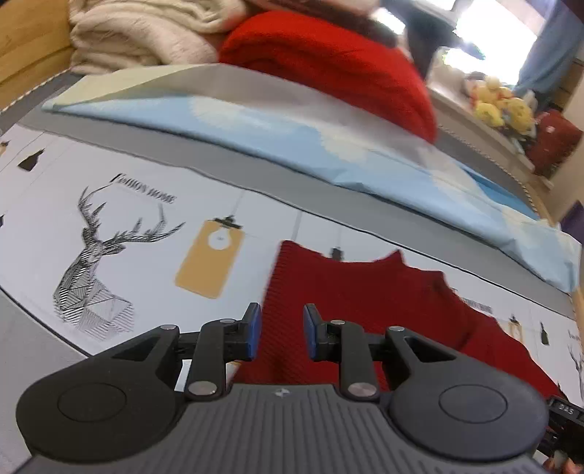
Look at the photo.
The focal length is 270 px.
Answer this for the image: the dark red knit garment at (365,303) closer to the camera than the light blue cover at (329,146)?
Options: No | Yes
Yes
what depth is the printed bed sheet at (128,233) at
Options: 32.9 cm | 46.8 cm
32.9 cm
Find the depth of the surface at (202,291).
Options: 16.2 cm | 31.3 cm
31.3 cm
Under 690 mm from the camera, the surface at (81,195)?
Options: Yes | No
Yes
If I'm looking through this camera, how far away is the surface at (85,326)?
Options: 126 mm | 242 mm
242 mm
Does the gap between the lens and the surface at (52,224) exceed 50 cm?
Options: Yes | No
No
